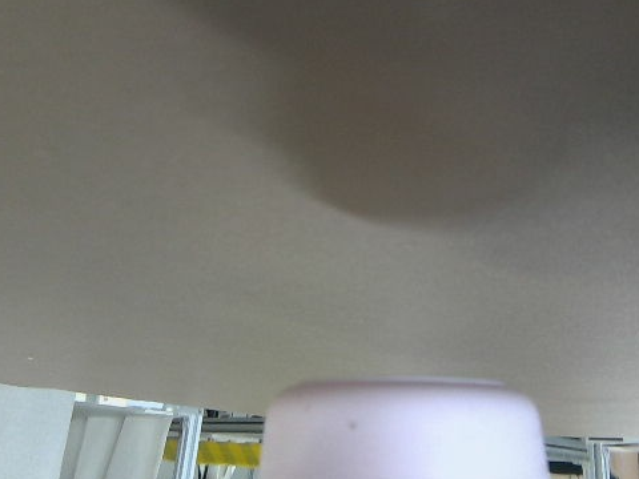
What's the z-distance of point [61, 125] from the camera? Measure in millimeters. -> about 110 mm
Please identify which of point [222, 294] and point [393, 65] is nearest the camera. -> point [393, 65]
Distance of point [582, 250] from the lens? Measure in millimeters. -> about 147 mm
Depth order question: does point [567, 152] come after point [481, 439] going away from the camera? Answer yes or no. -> yes
